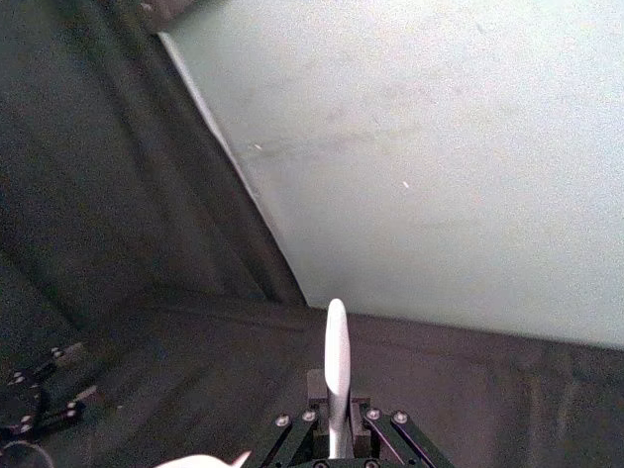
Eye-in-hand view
How much farther from the viewer is point x=26, y=396 than the handle near x=337, y=378?
27.3 cm
How much farther from the viewer is point x=35, y=333 than point x=424, y=359?
40.2 cm
How much farther from the viewer is point x=22, y=292 than point x=355, y=44?
15.8 cm
If I'm looking through this camera, how far away is point x=538, y=216?
61.1 cm
What's the range from the camera to point x=147, y=361?
62.0 cm
Distance between the handle near x=337, y=378 and point x=424, y=359 please
28.0 cm
Judging from the image, how far is point x=22, y=292 from point x=355, y=44?
79.1 cm
Now find how far point x=35, y=333 is from point x=538, y=216.
97.7 cm
